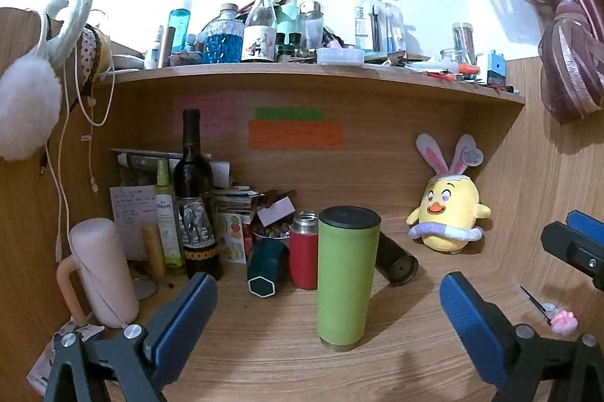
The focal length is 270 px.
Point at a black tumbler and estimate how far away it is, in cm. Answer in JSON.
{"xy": [398, 261], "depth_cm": 44.2}
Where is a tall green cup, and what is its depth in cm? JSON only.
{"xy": [344, 281], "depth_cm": 27.5}
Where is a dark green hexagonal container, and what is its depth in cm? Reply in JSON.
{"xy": [266, 269], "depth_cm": 40.1}
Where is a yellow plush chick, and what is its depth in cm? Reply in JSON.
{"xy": [449, 216], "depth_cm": 52.8}
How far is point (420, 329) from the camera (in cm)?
34.3
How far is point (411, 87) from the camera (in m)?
0.407
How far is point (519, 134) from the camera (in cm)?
43.2
